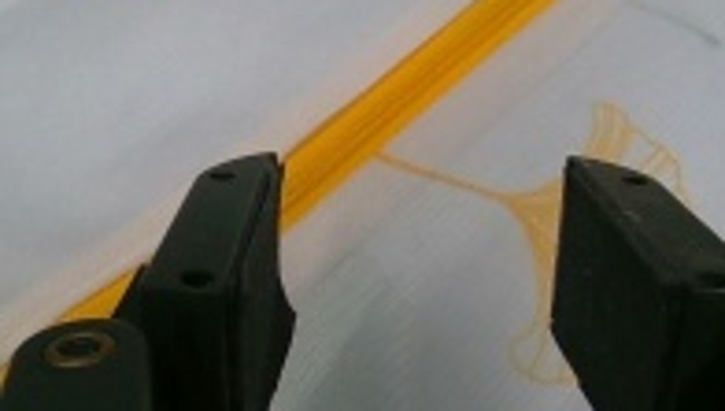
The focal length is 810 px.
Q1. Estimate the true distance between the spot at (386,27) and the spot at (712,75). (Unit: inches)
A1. 2.6 in

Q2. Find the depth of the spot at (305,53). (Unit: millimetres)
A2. 164 mm

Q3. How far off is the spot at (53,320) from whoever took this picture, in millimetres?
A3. 135 mm

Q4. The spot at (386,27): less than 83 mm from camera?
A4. no

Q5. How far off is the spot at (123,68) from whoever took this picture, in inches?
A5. 6.4 in

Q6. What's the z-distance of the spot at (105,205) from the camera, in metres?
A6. 0.146 m

